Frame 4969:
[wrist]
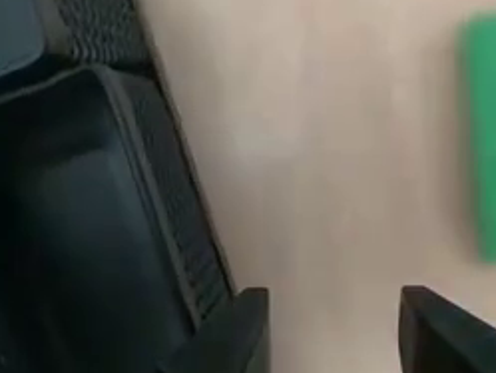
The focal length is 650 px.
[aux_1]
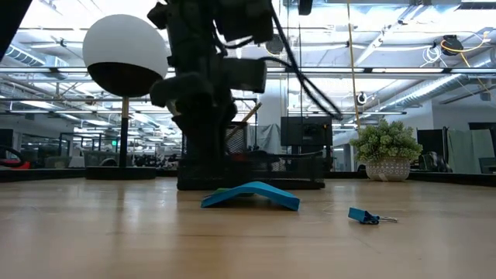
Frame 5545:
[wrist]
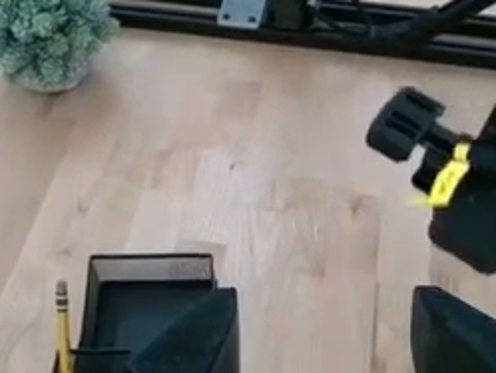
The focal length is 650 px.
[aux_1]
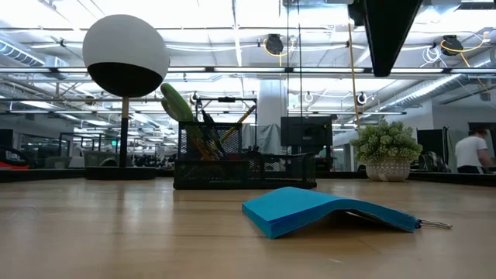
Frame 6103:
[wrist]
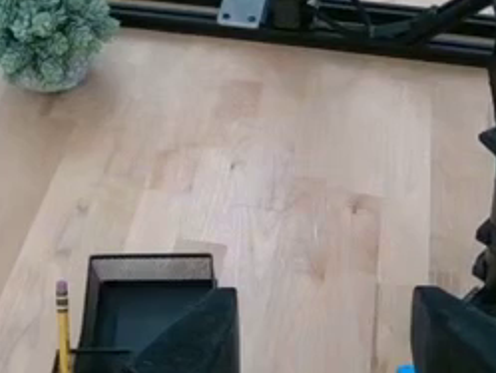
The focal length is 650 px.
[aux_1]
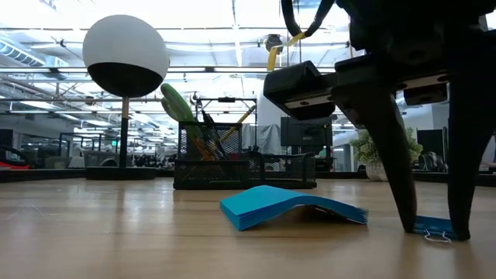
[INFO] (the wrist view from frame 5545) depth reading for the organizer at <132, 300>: 57.6 centimeters
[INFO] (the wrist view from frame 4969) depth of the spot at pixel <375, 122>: 12.6 centimeters
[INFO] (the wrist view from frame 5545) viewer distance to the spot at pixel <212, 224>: 62.5 centimeters
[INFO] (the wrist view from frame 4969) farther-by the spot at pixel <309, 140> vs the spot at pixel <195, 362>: 5.2 centimeters
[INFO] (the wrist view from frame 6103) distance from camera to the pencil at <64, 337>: 44.0 centimeters
